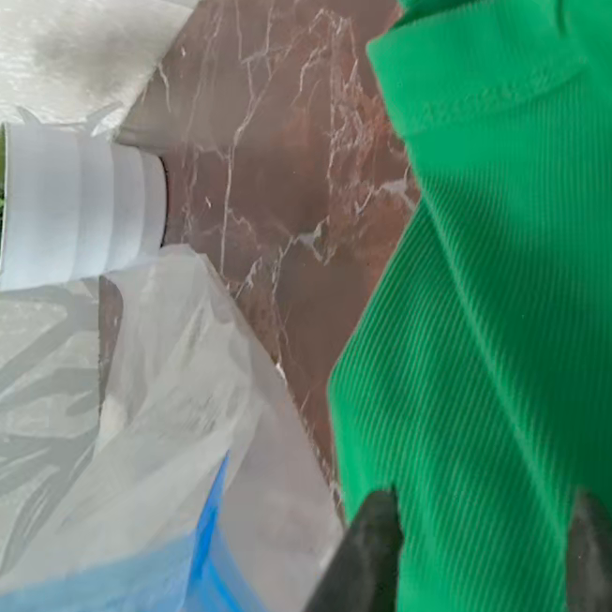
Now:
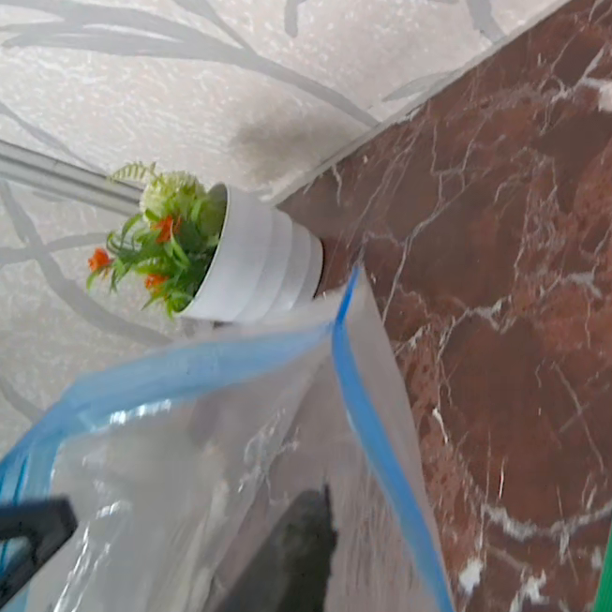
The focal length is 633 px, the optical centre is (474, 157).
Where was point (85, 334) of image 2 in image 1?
out of view
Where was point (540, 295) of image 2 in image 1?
[356, 214]
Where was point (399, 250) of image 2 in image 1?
[225, 165]
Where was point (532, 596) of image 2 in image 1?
hidden
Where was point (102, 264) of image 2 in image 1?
out of view
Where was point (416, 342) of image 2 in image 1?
[252, 280]
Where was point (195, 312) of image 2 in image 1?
[12, 287]
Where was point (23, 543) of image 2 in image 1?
out of view
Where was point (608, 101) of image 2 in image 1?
out of view
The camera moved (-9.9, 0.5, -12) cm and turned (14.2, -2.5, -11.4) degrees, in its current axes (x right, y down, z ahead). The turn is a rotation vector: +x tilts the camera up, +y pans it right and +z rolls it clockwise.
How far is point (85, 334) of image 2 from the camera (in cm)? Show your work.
Same point in image 1: out of view, so can't triangulate
Depth by eye ~ 82.4 cm
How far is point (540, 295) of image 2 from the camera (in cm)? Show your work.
Same point in image 1: (356, 214)
Lens distortion: small, but non-square pixels can throw off triangulation
Depth by eye ~ 41.6 cm
